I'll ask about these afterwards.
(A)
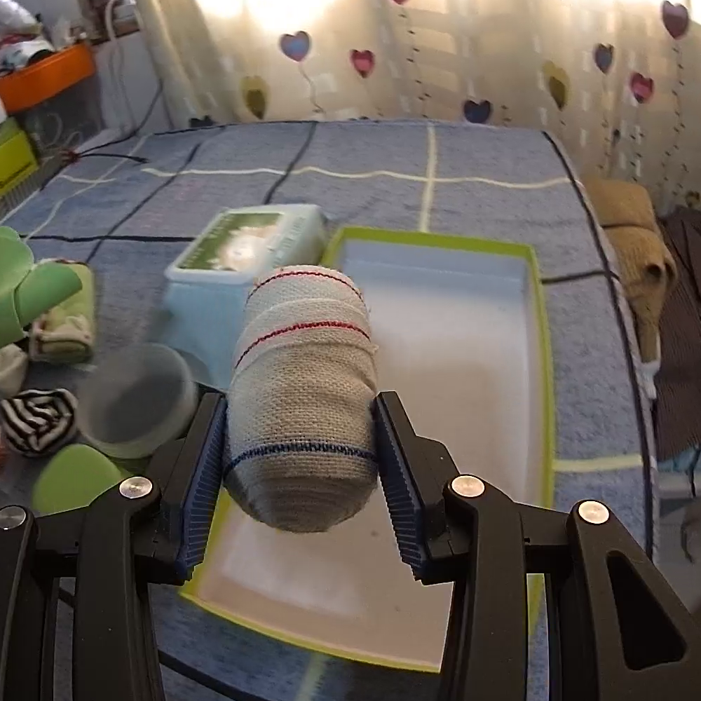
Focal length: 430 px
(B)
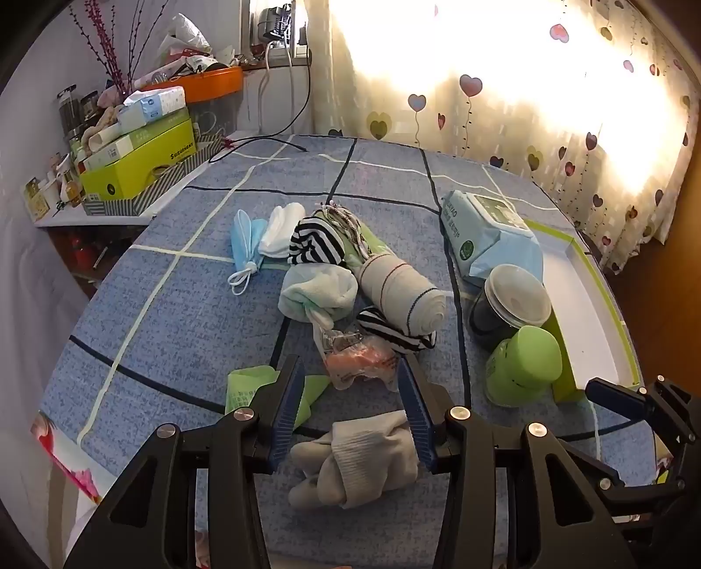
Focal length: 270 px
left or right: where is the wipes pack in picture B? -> right
